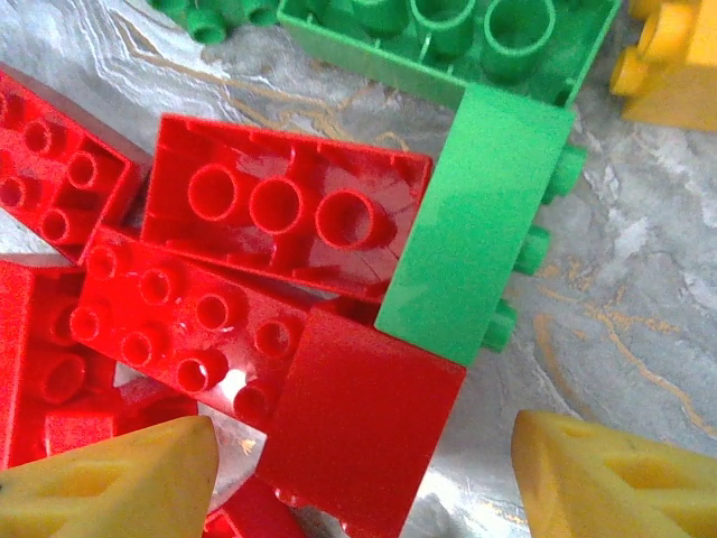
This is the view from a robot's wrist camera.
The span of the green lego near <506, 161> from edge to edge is 2.4 cm.
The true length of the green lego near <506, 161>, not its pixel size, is 4.7 cm.
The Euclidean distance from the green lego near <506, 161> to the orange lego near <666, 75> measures 3.3 cm.
